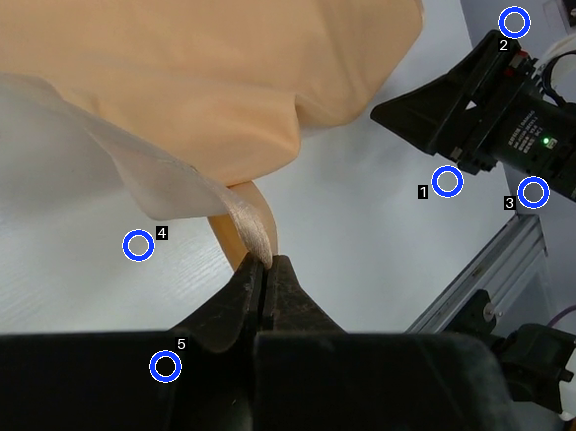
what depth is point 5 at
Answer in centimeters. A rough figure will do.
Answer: 3
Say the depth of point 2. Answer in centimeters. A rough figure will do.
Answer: 55
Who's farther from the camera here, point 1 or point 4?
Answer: point 1
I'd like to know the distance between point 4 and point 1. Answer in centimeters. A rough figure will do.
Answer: 42
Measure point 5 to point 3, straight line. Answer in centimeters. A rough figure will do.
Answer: 76
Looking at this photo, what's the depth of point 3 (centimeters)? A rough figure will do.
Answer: 66
